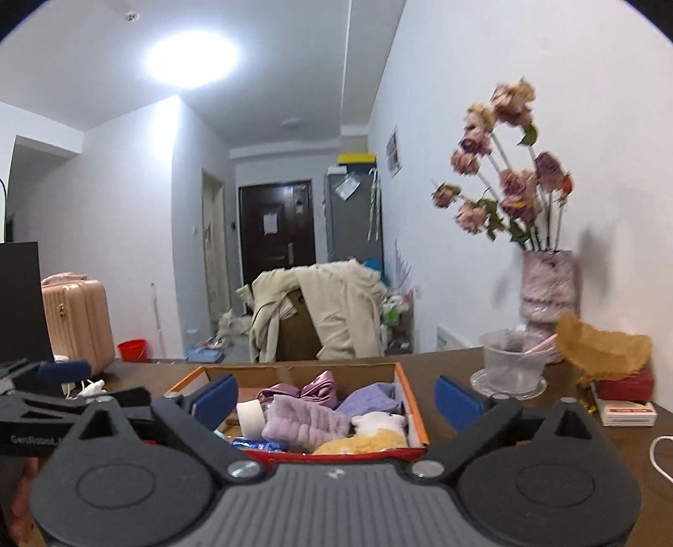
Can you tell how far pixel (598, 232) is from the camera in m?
0.454 m

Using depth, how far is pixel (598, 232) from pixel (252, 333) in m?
1.136 m

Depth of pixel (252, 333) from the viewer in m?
1.162 m

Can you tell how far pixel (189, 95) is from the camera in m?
2.386 m

